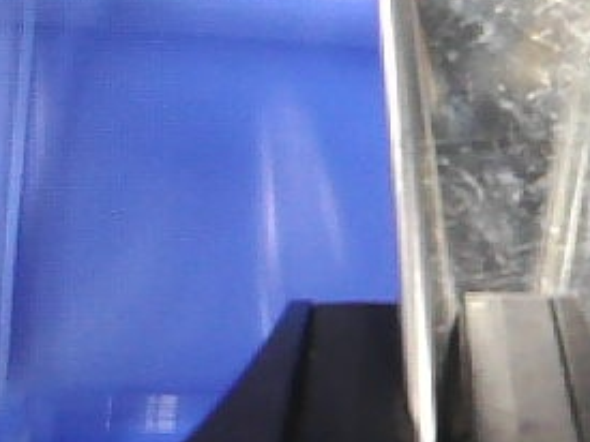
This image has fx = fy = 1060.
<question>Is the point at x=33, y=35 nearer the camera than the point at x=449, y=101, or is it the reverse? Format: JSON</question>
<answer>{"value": "point at x=449, y=101"}</answer>
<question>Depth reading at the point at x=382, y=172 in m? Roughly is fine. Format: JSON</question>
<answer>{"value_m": 0.31}</answer>
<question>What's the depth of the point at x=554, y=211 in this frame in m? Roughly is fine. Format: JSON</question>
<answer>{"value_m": 0.19}</answer>
